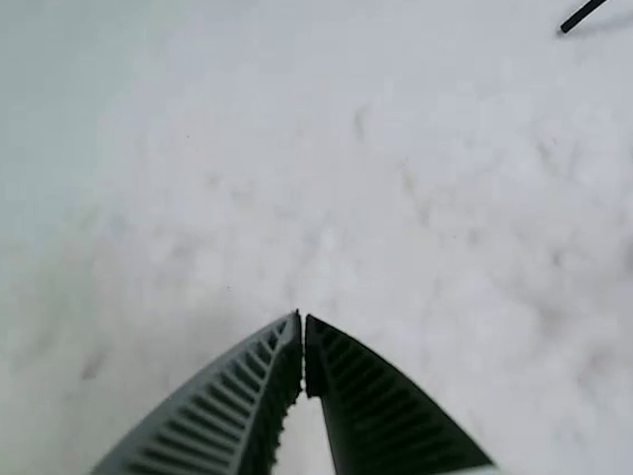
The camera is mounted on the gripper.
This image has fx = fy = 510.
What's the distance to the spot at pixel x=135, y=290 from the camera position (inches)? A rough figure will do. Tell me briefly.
The spot at pixel x=135, y=290 lies at roughly 7 in from the camera.
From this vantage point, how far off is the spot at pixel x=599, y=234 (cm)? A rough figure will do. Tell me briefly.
The range from the camera to the spot at pixel x=599, y=234 is 16 cm.
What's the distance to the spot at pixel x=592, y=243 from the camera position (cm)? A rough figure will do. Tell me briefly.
Seen from the camera, the spot at pixel x=592, y=243 lies at a depth of 16 cm.
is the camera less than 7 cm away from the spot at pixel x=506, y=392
No.
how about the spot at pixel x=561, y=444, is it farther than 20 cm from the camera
No.
